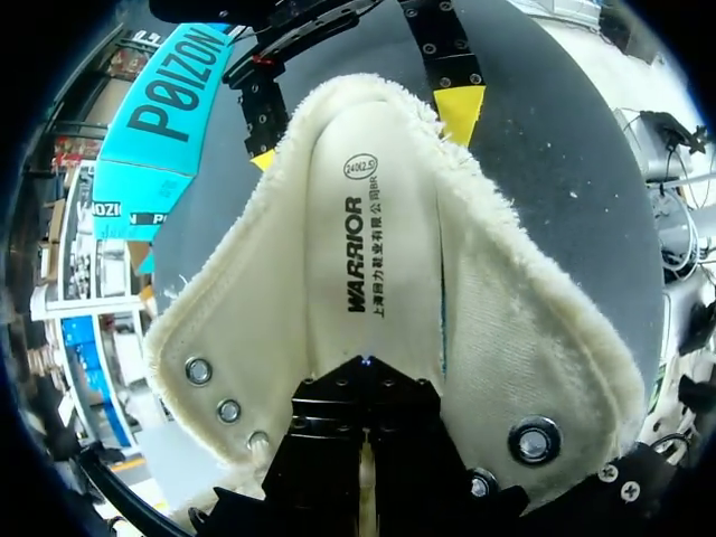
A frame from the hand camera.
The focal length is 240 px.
**Question:** How far does the cream insole @ (380, 201) lie from the point of view of this shot?
A. 4 cm
B. 9 cm
**Answer:** B

**Question:** ok so the spot at (545, 210) and the spot at (178, 247), which one is further away from the camera in this shot
A. the spot at (545, 210)
B. the spot at (178, 247)
**Answer:** B

**Question:** Depth to the spot at (412, 355), please.
A. 14 cm
B. 9 cm
**Answer:** B

**Question:** Give me the range from the camera to the spot at (272, 233).
A. 5 cm
B. 31 cm
C. 9 cm
D. 16 cm
**Answer:** C

**Question:** How far back from the lens is the spot at (336, 241)?
A. 10 cm
B. 6 cm
**Answer:** A

**Question:** What's the 3D distance the cream insole @ (380, 201) to the spot at (285, 144)?
A. 12 cm
B. 5 cm
C. 8 cm
**Answer:** B

